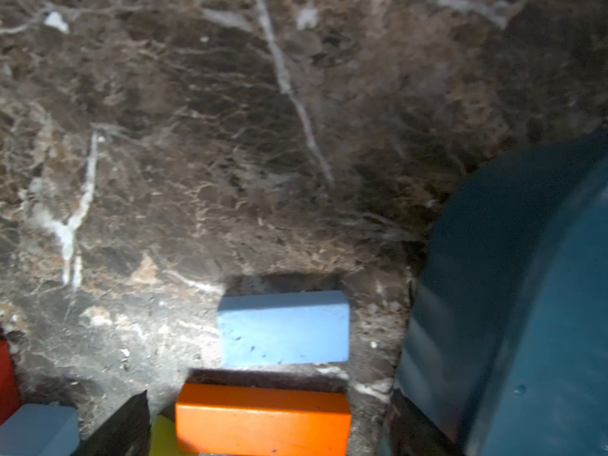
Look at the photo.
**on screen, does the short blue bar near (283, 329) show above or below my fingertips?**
above

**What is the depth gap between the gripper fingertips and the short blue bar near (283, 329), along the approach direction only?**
3.7 centimetres

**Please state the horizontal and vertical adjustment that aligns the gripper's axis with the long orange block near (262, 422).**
left 0.3 centimetres and down 4.8 centimetres

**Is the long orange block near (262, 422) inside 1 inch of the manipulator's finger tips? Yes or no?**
no

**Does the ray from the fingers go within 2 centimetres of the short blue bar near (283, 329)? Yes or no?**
yes

